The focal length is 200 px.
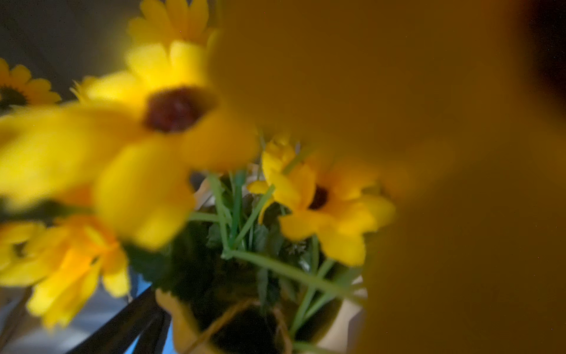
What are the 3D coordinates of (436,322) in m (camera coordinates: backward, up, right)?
(-0.048, -0.034, 0.040)

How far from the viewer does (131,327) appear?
0.06 metres

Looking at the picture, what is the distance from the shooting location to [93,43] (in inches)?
7.60

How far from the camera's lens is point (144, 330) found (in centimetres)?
7.1

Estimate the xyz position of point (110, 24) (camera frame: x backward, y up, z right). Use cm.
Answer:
(-18.6, 13.1, -15.4)

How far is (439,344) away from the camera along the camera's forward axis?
47 mm

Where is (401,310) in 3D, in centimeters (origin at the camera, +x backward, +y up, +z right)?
(-5.4, -3.5, 3.4)

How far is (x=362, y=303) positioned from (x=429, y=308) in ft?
0.06

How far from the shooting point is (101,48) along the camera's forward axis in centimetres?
19.6

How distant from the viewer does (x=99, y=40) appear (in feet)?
0.63

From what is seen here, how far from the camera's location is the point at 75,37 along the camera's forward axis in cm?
18.7

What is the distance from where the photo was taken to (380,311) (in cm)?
5.7

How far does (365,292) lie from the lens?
2.46 inches
